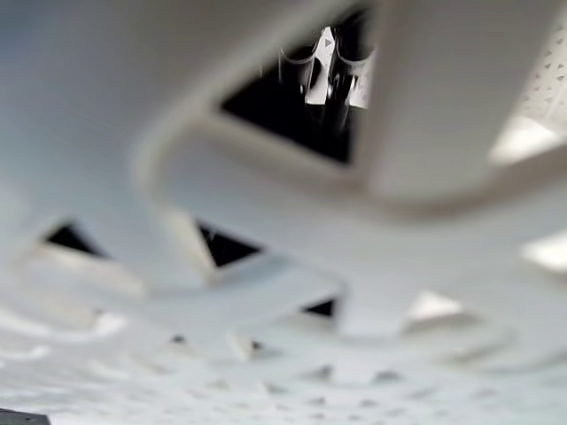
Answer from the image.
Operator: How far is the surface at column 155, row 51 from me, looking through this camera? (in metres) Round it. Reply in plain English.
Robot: The estimated depth of the surface at column 155, row 51 from the camera is 0.03 metres.
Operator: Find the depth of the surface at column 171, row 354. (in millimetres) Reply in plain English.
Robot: Relative to the camera, the surface at column 171, row 354 sits at a depth of 83 millimetres.
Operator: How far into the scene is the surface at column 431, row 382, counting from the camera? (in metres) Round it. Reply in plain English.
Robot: Seen from the camera, the surface at column 431, row 382 lies at a depth of 0.09 metres.
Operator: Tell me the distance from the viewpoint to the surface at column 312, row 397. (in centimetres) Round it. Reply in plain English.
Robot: In camera coordinates, the surface at column 312, row 397 has a depth of 9 centimetres.
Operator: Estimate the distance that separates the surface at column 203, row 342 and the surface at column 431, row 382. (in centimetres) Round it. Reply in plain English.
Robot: As the crow flies, the surface at column 203, row 342 to the surface at column 431, row 382 is 8 centimetres.
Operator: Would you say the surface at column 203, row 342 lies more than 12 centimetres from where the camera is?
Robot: no
